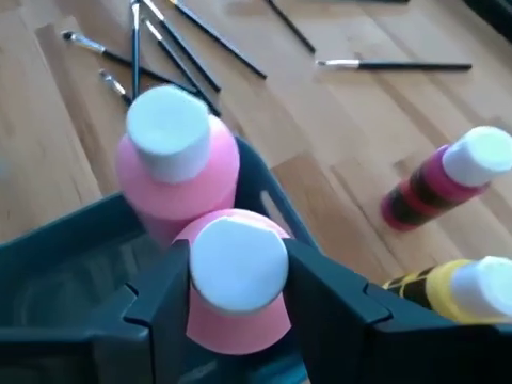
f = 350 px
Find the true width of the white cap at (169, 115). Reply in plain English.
The real width of the white cap at (169, 115) is roughly 25mm.
